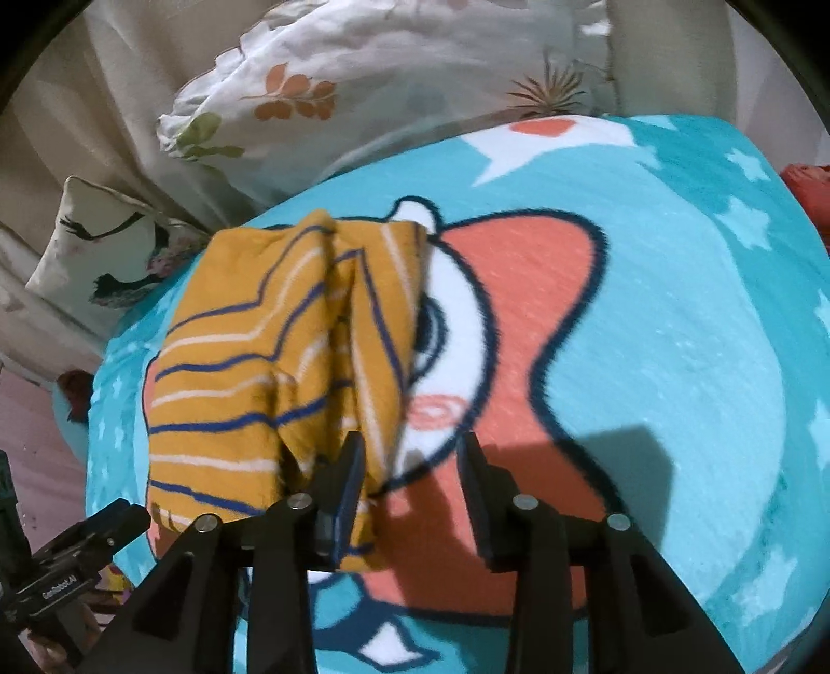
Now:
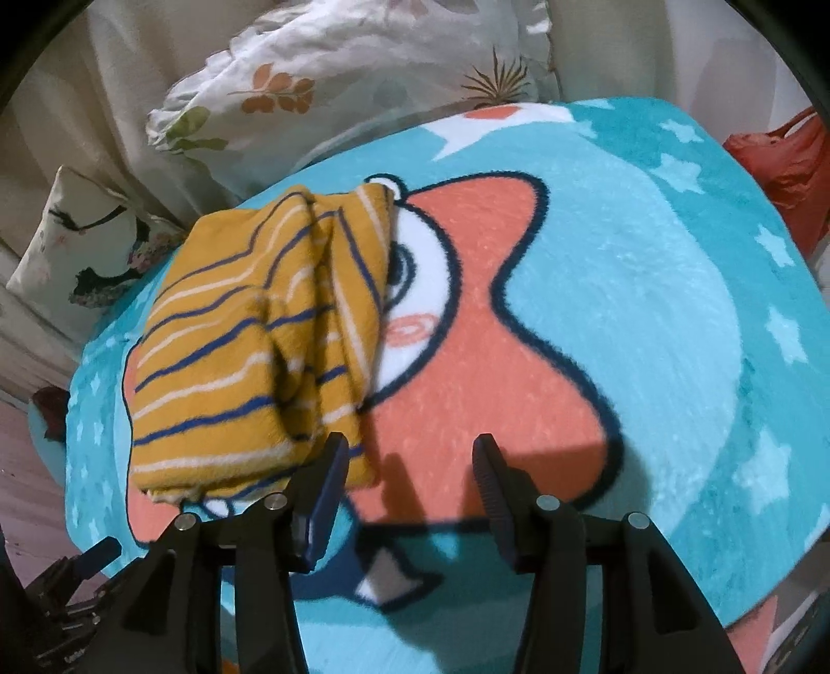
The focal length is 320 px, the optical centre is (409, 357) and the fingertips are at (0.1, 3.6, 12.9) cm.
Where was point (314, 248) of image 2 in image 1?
[329, 309]
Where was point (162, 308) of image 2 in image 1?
[174, 348]
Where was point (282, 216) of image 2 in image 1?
[296, 262]
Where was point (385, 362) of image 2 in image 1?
[405, 445]
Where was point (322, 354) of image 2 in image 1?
[336, 443]
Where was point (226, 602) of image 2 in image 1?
[240, 634]
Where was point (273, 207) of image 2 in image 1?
[290, 241]
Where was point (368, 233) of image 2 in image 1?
[392, 290]
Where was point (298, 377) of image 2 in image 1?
[308, 476]
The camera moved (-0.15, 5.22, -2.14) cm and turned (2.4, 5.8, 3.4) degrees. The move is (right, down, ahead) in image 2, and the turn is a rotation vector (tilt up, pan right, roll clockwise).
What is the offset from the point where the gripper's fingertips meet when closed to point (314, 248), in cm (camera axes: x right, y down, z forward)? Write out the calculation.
Same point in image 1: (329, 309)
Lens distortion: too large to triangulate
Depth ≈ 19.1 cm
Right of the camera ≈ -6.2 cm
Down from the camera ≈ -7.0 cm
Offset = (right, down, depth) − fingertips = (-6.2, -7.0, 19.1) − (0.1, 3.6, 12.9) = (-6.3, -10.6, 6.2) cm
Would closing now pinch that exact spot? no
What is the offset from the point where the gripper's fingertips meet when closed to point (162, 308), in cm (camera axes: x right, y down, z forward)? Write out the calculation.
Same point in image 1: (174, 348)
Lens distortion: too large to triangulate
Depth ≈ 19.5 cm
Right of the camera ≈ -19.6 cm
Down from the camera ≈ -3.9 cm
Offset = (right, down, depth) − fingertips = (-19.6, -3.9, 19.5) − (0.1, 3.6, 12.9) = (-19.7, -7.5, 6.6) cm
Would closing now pinch that exact spot? no
